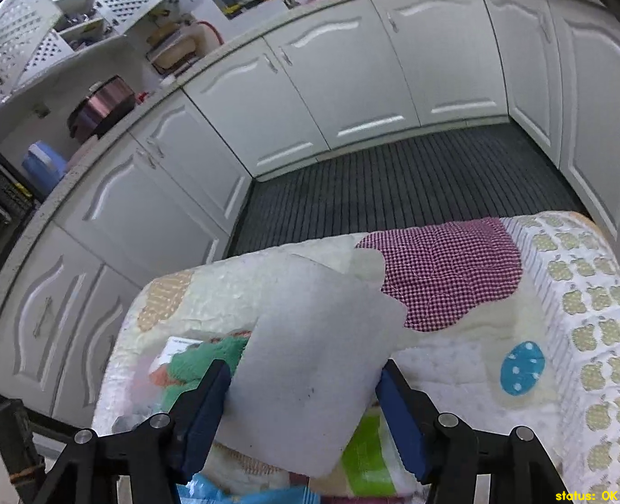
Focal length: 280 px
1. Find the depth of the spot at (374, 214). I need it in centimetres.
99.3 centimeters
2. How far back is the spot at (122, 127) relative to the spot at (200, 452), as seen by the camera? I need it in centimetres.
67.2 centimeters
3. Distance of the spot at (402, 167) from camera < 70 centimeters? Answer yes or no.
no
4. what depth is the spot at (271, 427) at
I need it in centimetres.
9.1 centimeters
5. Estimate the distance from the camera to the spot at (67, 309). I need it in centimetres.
50.1 centimeters
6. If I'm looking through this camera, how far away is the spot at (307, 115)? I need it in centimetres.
118.6 centimeters
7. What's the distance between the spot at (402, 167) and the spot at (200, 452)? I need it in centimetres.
119.1 centimeters
